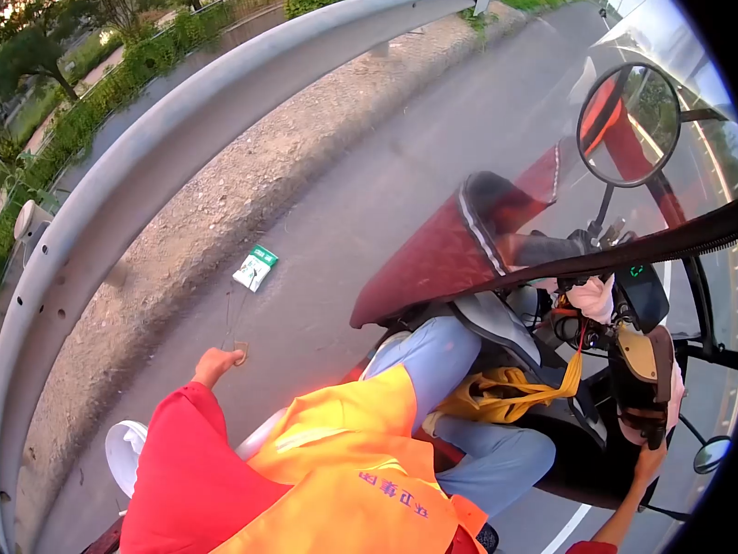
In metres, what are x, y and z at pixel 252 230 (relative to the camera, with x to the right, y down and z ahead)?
(-0.545, -0.221, 1.245)

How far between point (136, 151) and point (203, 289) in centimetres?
79.9

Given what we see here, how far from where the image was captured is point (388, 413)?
432 millimetres

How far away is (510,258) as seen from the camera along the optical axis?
0.274 metres

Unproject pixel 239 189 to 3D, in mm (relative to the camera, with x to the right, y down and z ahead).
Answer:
(-579, -403, 1147)

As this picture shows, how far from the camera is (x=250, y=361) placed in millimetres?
1147

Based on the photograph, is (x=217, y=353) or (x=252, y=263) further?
(x=252, y=263)

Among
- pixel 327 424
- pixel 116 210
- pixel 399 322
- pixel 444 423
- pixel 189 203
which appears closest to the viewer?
pixel 327 424

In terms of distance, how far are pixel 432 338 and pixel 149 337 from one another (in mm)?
1247

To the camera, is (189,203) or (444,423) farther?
(189,203)

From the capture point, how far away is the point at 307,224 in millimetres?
1269

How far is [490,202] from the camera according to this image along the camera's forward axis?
0.925 feet

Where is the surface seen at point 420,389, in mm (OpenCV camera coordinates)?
(94, 195, 462)

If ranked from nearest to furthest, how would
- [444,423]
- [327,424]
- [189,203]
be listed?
[327,424] < [444,423] < [189,203]

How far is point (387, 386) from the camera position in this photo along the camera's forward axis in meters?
0.456

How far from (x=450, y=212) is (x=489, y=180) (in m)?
0.062

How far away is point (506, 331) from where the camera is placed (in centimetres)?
42.2

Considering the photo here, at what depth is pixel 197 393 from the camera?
37.7cm

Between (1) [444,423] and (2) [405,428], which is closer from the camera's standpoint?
(2) [405,428]

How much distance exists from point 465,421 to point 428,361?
0.397 meters

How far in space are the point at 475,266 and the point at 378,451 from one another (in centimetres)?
29.6

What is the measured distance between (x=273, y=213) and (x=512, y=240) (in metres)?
1.188

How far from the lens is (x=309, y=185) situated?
4.400ft
